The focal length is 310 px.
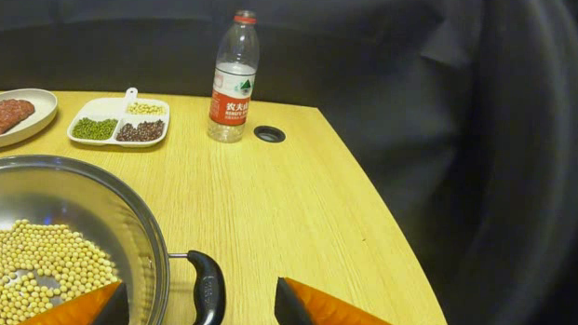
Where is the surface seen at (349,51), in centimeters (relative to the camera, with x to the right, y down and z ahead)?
(13.8, -25.3, 57.7)

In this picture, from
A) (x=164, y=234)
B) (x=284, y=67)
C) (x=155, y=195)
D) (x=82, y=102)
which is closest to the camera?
(x=164, y=234)

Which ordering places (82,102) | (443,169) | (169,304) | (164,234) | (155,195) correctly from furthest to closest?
1. (443,169)
2. (82,102)
3. (155,195)
4. (164,234)
5. (169,304)

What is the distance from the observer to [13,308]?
13.3cm

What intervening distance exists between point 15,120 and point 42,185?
0.269 meters

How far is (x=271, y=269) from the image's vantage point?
27.2 centimetres

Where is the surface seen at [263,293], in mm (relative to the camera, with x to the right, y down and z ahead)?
(-16, 133, 246)

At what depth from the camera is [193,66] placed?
1.742 ft

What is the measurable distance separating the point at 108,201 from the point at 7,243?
0.407 feet

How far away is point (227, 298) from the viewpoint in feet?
0.762

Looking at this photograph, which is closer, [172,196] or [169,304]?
[169,304]

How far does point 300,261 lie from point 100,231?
0.639ft

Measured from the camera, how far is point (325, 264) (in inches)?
11.59

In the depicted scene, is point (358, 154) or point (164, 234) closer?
point (164, 234)

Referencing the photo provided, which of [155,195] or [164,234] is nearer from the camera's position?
[164,234]

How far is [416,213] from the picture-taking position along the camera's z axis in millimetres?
738

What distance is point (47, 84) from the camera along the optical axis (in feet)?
1.484

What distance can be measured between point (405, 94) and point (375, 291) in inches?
20.13

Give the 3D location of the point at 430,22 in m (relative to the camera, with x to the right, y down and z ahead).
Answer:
(0.342, -0.335, 0.546)

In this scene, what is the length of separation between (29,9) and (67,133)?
13.37 inches

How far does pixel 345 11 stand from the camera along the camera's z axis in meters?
0.522

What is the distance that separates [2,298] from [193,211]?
22.5cm

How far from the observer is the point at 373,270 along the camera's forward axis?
0.987 feet
